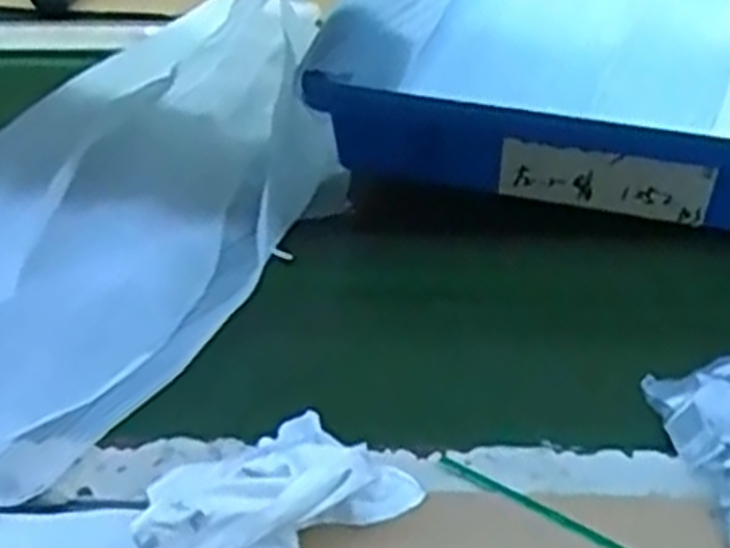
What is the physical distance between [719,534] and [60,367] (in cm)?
34.4

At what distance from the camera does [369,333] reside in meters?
0.605

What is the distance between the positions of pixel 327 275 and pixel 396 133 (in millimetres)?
100

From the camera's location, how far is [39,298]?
0.578m

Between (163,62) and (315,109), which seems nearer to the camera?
(315,109)

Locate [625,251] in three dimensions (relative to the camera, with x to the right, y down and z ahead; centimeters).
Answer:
(16.6, -1.4, 63.4)

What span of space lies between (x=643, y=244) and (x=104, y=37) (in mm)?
502

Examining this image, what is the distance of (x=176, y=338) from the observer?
59.0 centimetres

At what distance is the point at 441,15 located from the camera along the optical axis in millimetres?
717

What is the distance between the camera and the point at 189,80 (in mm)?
719

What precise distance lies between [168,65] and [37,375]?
256 millimetres

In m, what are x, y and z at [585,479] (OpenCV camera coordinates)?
(0.108, 0.100, 0.491)

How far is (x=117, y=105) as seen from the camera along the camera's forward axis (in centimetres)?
68.5

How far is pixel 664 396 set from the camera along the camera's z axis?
524 mm

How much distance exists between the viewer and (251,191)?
2.174 feet

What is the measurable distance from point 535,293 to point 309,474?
245mm

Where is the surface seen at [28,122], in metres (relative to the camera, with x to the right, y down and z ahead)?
(-0.215, -0.098, 0.682)

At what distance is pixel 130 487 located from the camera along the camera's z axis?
527 mm

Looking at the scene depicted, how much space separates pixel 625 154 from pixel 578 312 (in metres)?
0.102

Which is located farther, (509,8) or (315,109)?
(509,8)

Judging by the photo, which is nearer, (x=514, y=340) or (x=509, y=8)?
(x=514, y=340)
